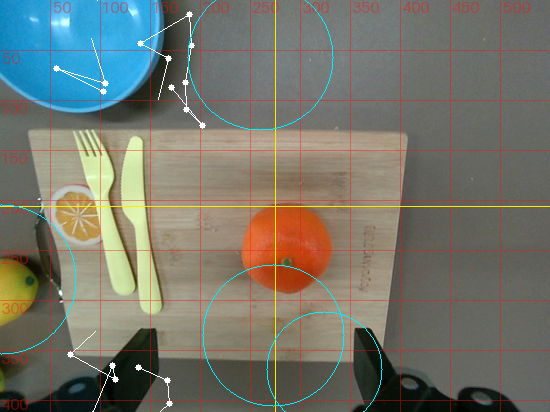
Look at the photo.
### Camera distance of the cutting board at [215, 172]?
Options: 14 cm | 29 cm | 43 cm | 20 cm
29 cm

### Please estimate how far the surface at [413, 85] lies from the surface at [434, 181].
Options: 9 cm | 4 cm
9 cm

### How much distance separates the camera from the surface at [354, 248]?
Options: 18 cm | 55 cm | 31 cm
31 cm

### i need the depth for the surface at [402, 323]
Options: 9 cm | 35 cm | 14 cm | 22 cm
35 cm

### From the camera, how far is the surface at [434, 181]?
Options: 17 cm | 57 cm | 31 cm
31 cm

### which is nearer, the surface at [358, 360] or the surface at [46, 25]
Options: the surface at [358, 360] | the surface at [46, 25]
the surface at [358, 360]

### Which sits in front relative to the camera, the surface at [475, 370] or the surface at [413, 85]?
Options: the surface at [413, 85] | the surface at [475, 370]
the surface at [413, 85]

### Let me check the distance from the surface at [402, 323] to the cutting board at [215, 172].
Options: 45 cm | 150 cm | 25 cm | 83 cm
25 cm

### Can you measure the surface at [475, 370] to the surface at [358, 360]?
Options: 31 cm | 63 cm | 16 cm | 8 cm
31 cm

